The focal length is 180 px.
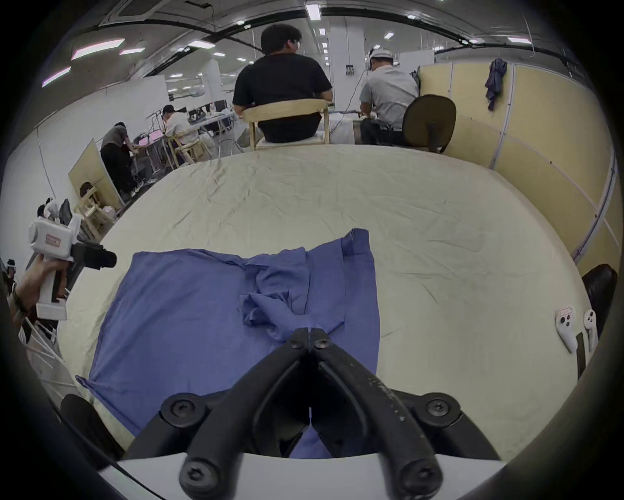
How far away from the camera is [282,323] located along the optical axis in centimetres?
19.2

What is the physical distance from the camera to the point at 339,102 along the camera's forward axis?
4575mm

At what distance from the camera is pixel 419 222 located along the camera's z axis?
0.351 metres

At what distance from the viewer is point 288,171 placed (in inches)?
22.57

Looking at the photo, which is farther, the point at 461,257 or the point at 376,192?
the point at 376,192

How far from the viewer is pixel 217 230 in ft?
1.271

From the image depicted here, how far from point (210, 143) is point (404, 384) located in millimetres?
4564

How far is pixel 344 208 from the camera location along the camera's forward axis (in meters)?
0.402

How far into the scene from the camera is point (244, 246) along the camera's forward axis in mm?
343

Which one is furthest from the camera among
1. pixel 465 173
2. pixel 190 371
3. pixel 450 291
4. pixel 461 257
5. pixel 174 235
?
pixel 465 173

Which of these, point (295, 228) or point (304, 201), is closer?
point (295, 228)

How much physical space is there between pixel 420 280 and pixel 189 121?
1860mm

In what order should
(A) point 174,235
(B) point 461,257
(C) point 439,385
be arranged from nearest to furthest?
(C) point 439,385 < (B) point 461,257 < (A) point 174,235

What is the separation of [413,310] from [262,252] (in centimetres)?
26.9

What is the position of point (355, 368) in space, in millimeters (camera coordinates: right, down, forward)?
(18, 50, 66)

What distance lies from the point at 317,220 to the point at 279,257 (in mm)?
128

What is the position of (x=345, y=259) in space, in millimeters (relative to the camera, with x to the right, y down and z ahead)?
(53, 15, 295)

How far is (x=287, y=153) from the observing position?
28.24 inches

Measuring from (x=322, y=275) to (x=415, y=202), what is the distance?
0.318 m

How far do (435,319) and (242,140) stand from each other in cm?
205.8

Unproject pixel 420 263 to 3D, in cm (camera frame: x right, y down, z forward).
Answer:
(18.4, 2.2, 28.1)

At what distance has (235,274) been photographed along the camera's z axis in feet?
0.976

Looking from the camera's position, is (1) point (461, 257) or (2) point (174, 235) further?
(2) point (174, 235)
